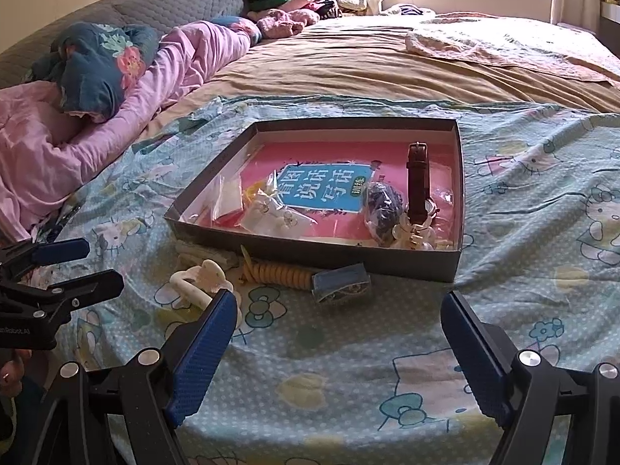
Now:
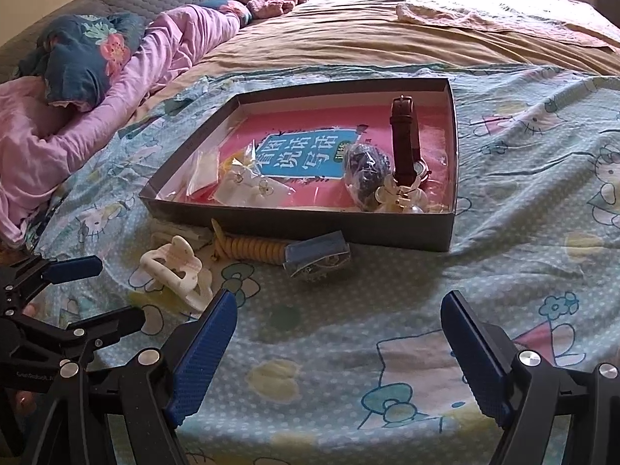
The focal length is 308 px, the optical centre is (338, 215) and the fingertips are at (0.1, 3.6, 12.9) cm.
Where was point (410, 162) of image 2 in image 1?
[422, 202]
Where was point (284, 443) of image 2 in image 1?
[316, 444]
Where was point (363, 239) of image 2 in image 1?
[380, 270]
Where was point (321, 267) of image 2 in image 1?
[345, 294]
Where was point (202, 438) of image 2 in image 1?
[238, 443]
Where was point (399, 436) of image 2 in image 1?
[414, 434]
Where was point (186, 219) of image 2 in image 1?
[212, 242]
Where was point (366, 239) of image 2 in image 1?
[383, 270]
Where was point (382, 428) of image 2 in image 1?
[399, 429]
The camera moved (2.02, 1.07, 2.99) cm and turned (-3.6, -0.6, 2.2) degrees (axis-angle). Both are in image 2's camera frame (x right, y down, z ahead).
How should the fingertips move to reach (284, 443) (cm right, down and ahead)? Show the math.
Match in image 1: (316, 444)
Lens distortion: too large to triangulate
Estimated depth ≈ 12.1 cm
Right of the camera ≈ -2.7 cm
Down from the camera ≈ 11.4 cm
From the fingertips = (right, down, depth) - fingertips = (-2.7, 11.4, 12.1) - (0.1, 3.6, 12.9) = (-2.8, 7.8, -0.8) cm
Is that point where the fingertips would close? no
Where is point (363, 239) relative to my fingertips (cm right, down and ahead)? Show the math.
Match in image 1: (380, 270)
Lens distortion: small
Without the rotation = (380, 270) rotated by (3.6, 0.6, -2.2) degrees = (385, 249)
Disparity in x = 385 - 363 = 22 px
Pixels from centre = 385 - 338 = 47 px
Depth = (focal length × move right - pixels from centre × move ahead) / disparity = (308 × 2.02 - 47 × 2.99) / 22 = (622.16 - 140.53) / 22 = 481.63 / 22 = 21.9 cm
Right of the camera = (x - centre x) × depth / focal length = (363 - 338) × 21.9 / 308 = 1.8 cm
Down from the camera = (y - centre y) × depth / focal length = (239 - 215) × 21.9 / 308 = 1.7 cm
From the fingertips = (right, down, depth) - fingertips = (1.8, 1.7, 21.9) - (0.1, 3.6, 12.9) = (1.7, -1.9, 9.0) cm
Is that point where the fingertips would close? no
